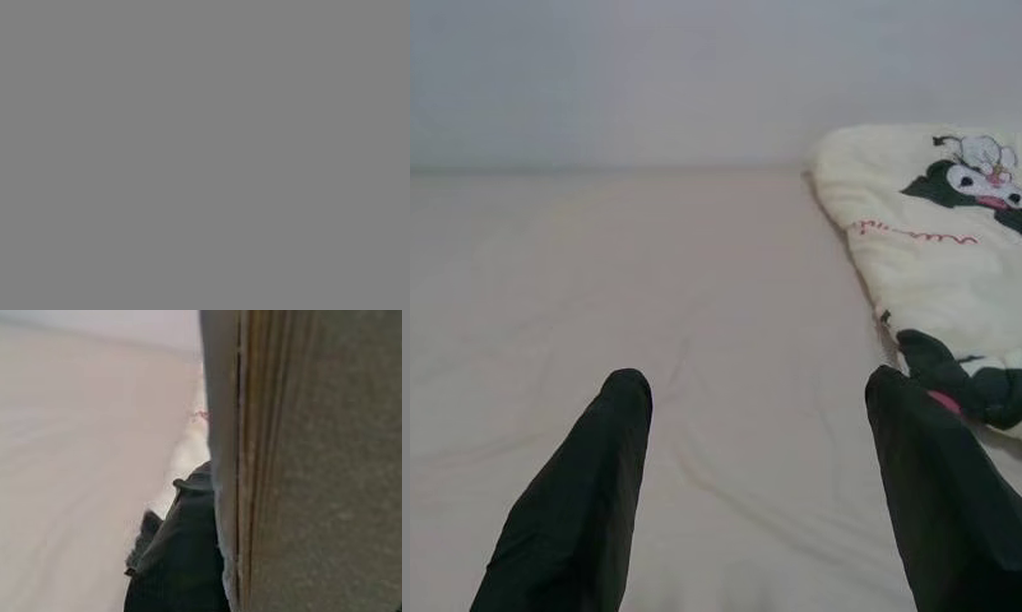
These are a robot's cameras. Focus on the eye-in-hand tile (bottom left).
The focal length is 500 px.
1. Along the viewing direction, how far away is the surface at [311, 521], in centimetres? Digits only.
5.8
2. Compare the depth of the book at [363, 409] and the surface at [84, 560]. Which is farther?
surface at [84, 560]
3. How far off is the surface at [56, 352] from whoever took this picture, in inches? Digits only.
33.4
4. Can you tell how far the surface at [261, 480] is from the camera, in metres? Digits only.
0.057
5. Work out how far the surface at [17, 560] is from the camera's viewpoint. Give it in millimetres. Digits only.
515
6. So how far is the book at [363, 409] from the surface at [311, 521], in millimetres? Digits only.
15
